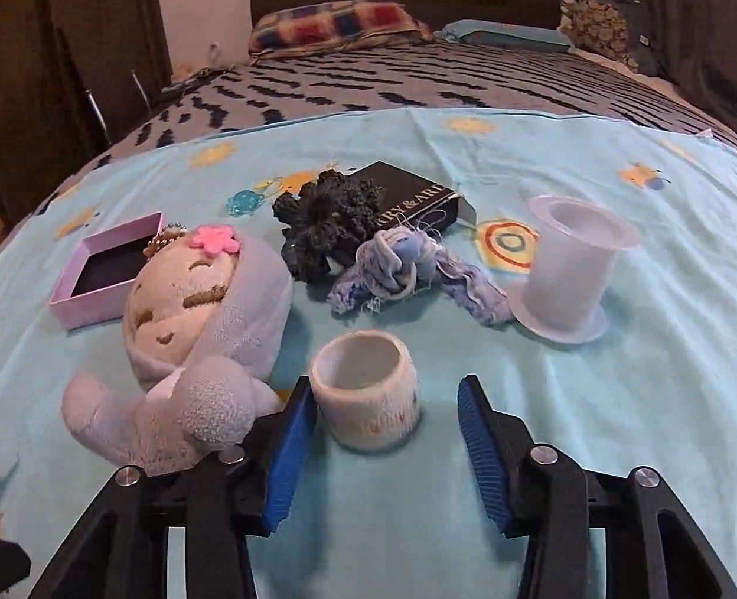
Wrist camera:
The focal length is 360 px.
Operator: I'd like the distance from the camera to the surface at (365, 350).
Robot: 0.119 m.
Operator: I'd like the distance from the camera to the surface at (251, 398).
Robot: 0.090 m.
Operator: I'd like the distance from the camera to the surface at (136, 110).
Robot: 1.219 m.
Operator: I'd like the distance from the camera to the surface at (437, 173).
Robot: 0.253 m.
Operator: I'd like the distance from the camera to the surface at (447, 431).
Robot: 0.116 m.
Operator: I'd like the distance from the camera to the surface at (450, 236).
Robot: 0.196 m.
